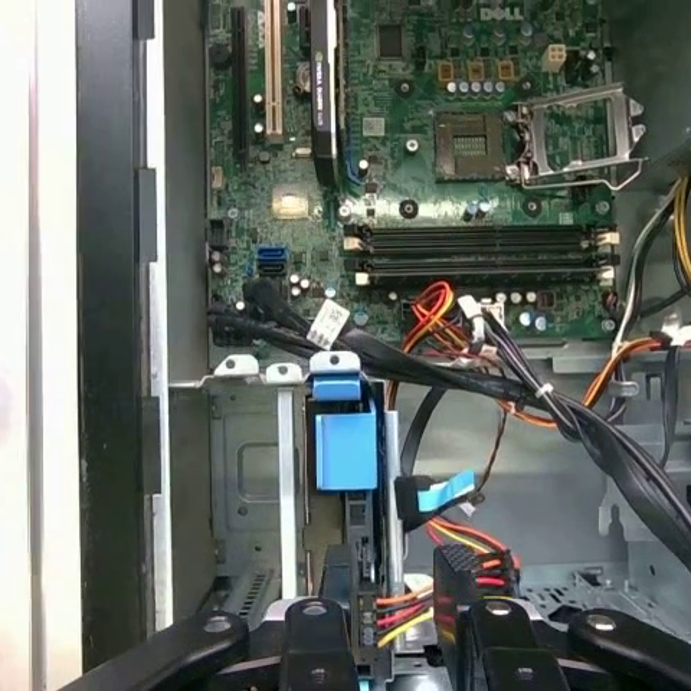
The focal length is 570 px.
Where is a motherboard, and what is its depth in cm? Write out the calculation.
Pixel: (377, 137)
Endpoints: (208, 171), (588, 171)
Apparent span = 588 - 208 = 380 px
Real span ≈ 22.4 cm
Distance from the camera = focal length · real span / apparent span = 570 · 22.4 / 380 = 33.6 cm
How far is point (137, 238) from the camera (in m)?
0.19
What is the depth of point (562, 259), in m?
0.33
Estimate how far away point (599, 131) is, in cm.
34.7
